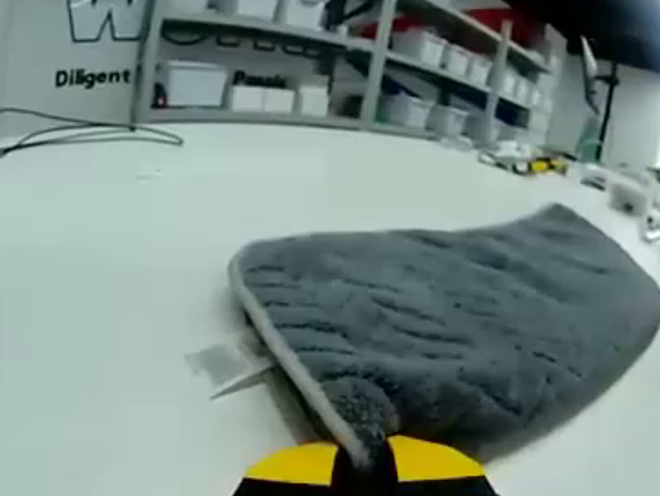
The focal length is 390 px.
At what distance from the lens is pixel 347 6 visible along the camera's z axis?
2.821m

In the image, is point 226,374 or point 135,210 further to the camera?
point 135,210

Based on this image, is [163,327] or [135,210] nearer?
[163,327]

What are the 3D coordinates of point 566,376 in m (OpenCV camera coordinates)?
(0.112, 0.060, 0.152)

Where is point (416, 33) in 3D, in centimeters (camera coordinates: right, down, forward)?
(66.8, -175.8, 275.5)

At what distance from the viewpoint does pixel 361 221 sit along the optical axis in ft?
1.208

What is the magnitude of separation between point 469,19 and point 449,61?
1.499 feet

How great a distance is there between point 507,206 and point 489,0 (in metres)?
4.617

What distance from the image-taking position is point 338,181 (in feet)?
1.721

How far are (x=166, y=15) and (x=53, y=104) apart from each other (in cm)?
100.6

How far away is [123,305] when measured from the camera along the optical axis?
7.40 inches

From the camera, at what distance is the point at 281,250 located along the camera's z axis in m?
0.226

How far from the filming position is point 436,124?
3.397 m

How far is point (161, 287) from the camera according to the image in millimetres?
211

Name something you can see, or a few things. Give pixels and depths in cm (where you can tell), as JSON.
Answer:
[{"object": "small white tag", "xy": [226, 367], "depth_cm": 15.9}, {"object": "grey fluffy towel", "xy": [454, 320]}, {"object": "black cable", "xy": [44, 126]}, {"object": "white table", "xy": [8, 309]}]

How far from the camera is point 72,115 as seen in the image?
6.669 feet

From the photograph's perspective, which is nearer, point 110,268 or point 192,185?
point 110,268

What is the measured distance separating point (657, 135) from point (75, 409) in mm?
6394
